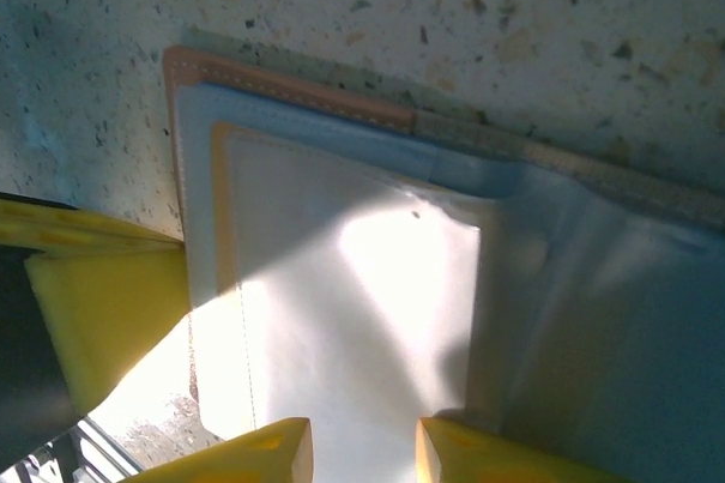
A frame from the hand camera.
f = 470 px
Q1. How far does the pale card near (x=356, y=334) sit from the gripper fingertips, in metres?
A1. 0.022m.

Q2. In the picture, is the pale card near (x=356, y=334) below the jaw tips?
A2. No.

